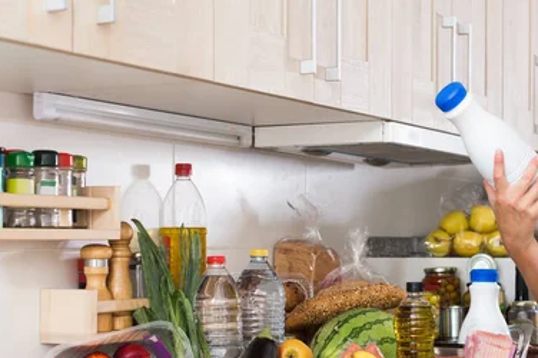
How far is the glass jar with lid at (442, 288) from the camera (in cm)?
269.9
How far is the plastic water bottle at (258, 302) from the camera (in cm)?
211.7
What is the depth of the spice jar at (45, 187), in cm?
165.5
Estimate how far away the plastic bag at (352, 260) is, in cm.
246.7
